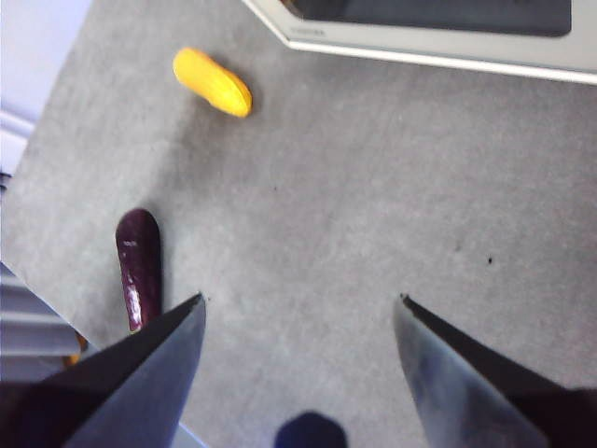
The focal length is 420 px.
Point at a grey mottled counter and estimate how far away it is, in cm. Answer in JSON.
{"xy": [374, 205], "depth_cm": 36.7}
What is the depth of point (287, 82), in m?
0.45
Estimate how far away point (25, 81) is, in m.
1.23
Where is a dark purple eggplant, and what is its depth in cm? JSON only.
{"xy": [138, 266], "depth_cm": 45.7}
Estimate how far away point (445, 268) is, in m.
0.33
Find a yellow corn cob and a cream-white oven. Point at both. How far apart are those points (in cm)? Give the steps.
Yellow corn cob: pixel (213, 83), depth ≈ 46.0 cm
Cream-white oven: pixel (419, 42), depth ≈ 32.8 cm
Gap across the image ≈ 18.9 cm
Depth gap = 46.0 − 32.8 = 13.2 cm
Straight-line distance = √(gap across the image² + depth gap²) = √(18.9² + 13.2²) = 23.1 cm
